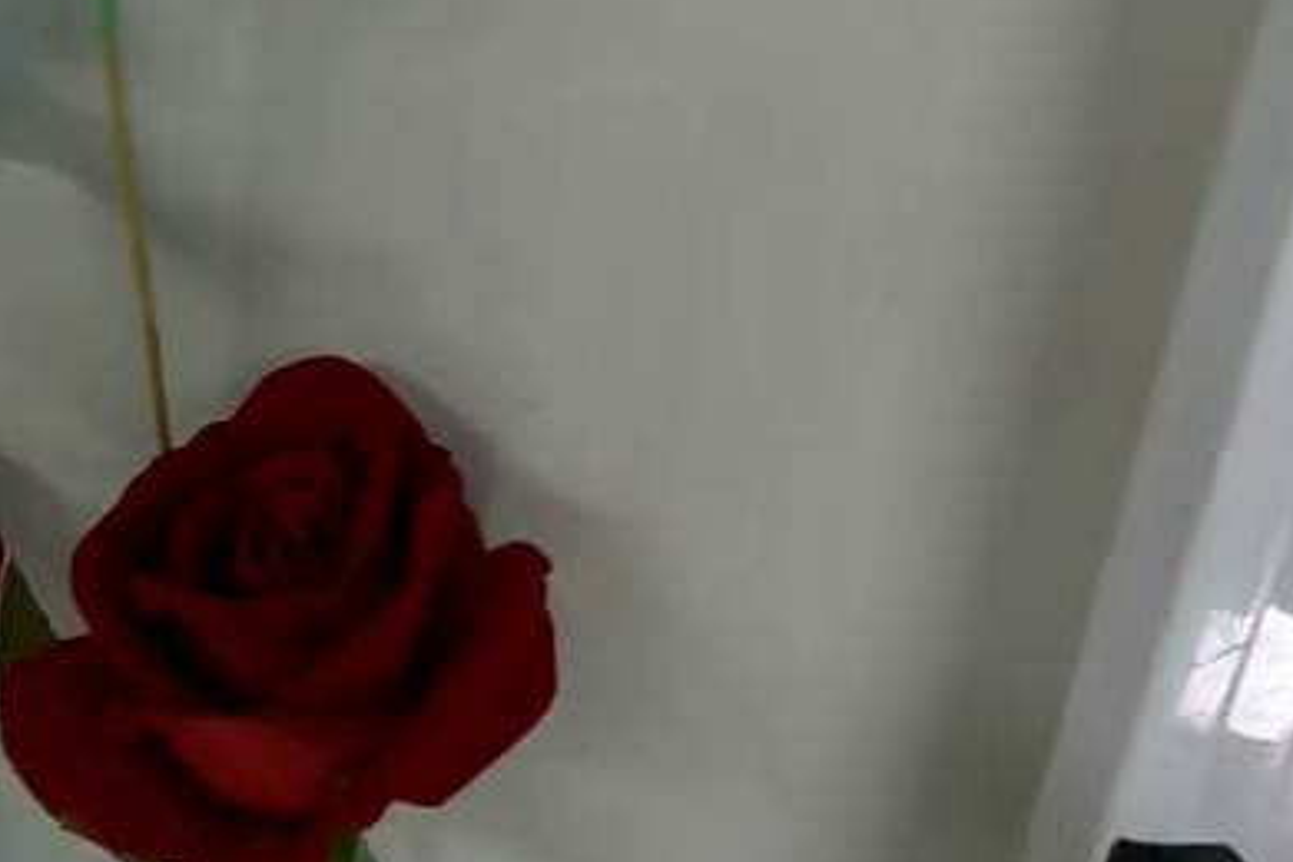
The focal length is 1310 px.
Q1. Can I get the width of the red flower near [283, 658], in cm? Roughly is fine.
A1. That'd be about 9 centimeters.

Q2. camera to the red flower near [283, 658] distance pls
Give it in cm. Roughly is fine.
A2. That's 21 centimeters.

